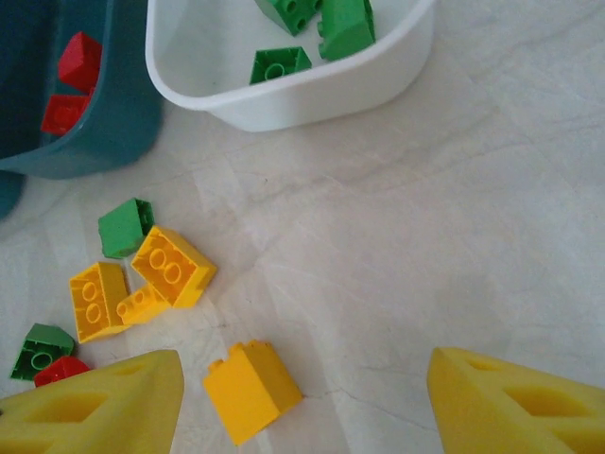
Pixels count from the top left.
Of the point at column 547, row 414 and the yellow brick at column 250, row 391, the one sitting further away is the yellow brick at column 250, row 391.
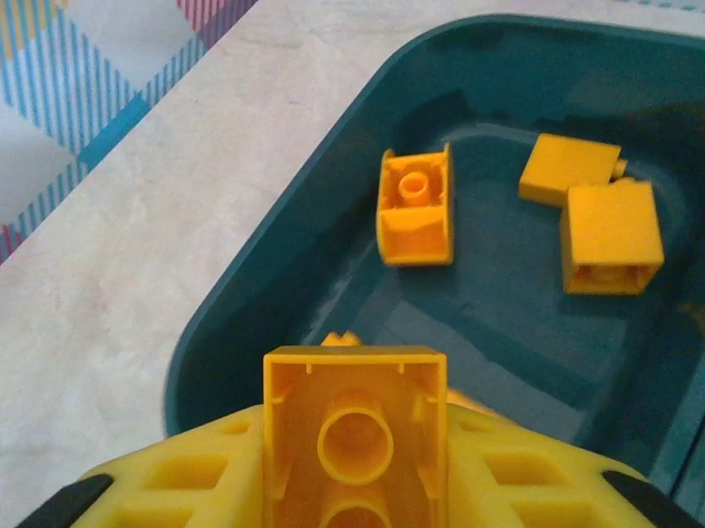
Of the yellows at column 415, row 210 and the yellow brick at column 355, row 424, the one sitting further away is the yellows.
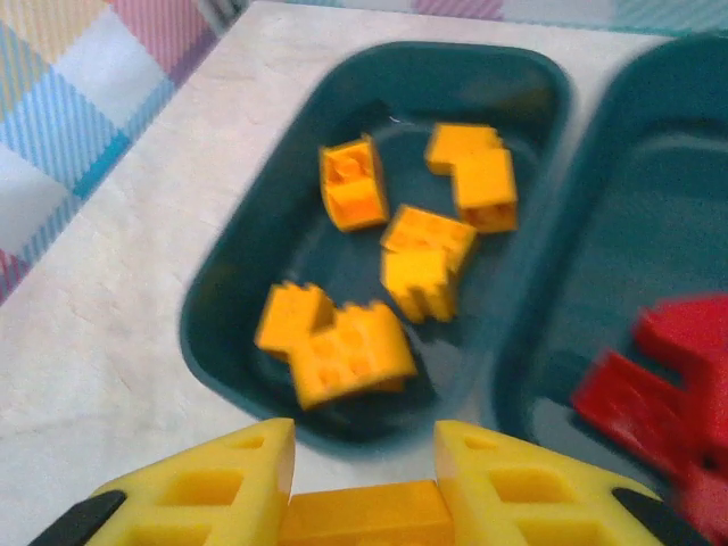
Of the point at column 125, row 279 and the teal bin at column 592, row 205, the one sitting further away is the point at column 125, row 279.
